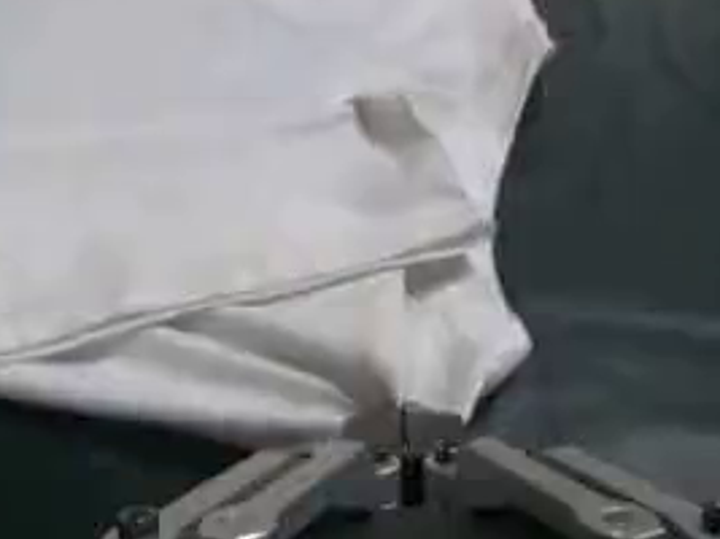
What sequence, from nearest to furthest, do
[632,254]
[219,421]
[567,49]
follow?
[219,421], [632,254], [567,49]

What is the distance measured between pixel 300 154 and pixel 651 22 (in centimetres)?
19.5

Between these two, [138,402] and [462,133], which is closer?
[138,402]

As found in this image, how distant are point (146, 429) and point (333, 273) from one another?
0.065 metres

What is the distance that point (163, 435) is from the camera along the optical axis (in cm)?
23.5

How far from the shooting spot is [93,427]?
0.779 feet

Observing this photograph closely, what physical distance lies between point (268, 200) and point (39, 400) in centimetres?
8.8

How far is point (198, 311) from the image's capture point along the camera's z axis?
0.783 ft

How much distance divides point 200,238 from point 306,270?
3.7cm

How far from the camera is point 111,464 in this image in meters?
0.231

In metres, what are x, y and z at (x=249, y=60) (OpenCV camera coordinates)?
(-0.043, -0.081, 0.336)

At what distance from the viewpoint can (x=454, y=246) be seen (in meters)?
0.255

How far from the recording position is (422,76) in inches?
13.05

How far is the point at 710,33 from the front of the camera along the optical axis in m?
0.383

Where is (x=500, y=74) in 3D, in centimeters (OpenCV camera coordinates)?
(5.5, -7.7, 34.3)

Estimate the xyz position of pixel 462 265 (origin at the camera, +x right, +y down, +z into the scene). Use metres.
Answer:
(0.030, -0.001, 0.256)

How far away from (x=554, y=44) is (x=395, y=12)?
0.071 metres

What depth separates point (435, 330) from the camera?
24.4 centimetres

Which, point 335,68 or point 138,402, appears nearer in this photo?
point 138,402

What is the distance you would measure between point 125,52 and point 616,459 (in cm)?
23.2

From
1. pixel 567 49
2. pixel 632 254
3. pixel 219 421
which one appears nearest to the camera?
pixel 219 421

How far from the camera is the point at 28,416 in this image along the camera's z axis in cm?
24.1
